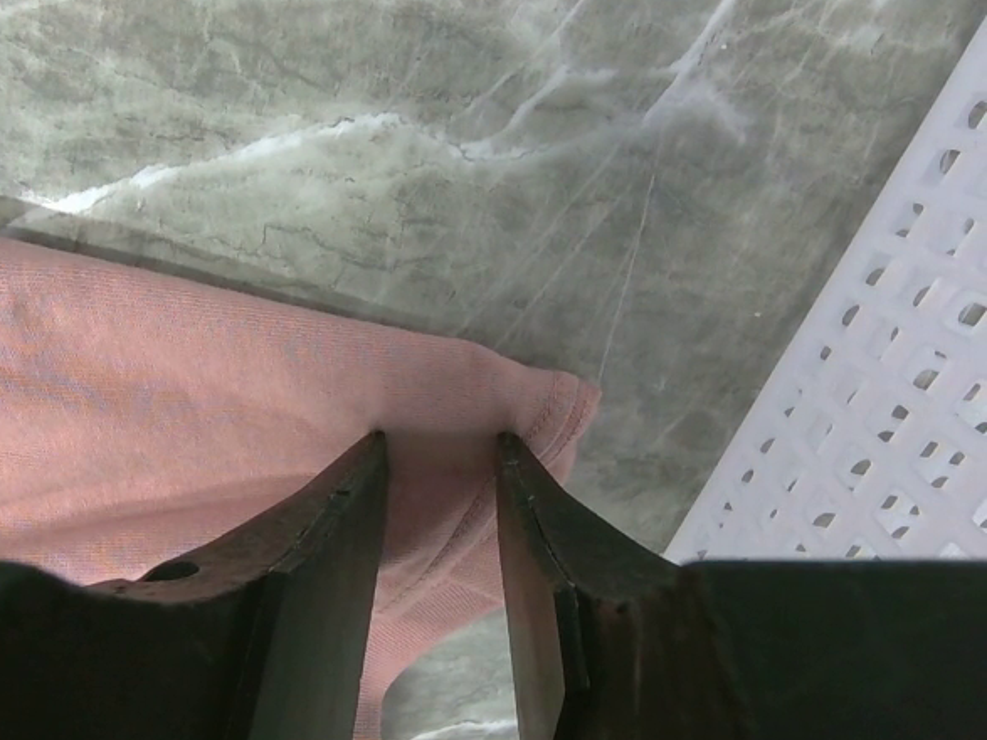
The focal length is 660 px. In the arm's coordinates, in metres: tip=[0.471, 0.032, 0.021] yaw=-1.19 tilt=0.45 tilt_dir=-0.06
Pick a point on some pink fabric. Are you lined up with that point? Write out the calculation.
Pink fabric: at (110, 414)
Where the gripper would land: (434, 435)
Offset right in the picture ≈ -0.068 m
Offset up in the picture ≈ 0.014 m
Picture right, in the arm's axes = (cos(yaw), sin(yaw)) = (cos(-1.19), sin(-1.19)) = (0.372, -0.928)
Picture up, in the arm's axes = (-sin(yaw), cos(yaw)) = (0.928, 0.372)
Move = offset right × picture right + offset up × picture up = -0.068 × (0.372, -0.928) + 0.014 × (0.928, 0.372) = (-0.012, 0.068) m
Goal = tip + move = (0.471, 0.032) + (-0.012, 0.068) = (0.459, 0.100) m
Distance to move = √((-0.012)² + 0.068²) = 0.069 m
Lined up (within 0.02 m)? 0.069 ≥ 0.02, so no
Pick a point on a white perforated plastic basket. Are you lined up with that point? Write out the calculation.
White perforated plastic basket: at (858, 451)
Where the gripper would land: (434, 435)
Offset right in the picture ≈ 0.079 m
Offset up in the picture ≈ 0.011 m, after correcting for the viewing angle (in raw pixels, the point is below the landing spot)
Picture right, in the arm's axes = (cos(yaw), sin(yaw)) = (cos(-1.19), sin(-1.19)) = (0.372, -0.928)
Picture up, in the arm's axes = (-sin(yaw), cos(yaw)) = (0.928, 0.372)
Move = offset right × picture right + offset up × picture up = 0.079 × (0.372, -0.928) + 0.011 × (0.928, 0.372) = (0.040, -0.069) m
Goal = tip + move = (0.471, 0.032) + (0.040, -0.069) = (0.511, -0.037) m
Distance to move = √(0.040² + (-0.069)²) = 0.080 m
Lined up (within 0.02 m)? 0.080 ≥ 0.02, so no
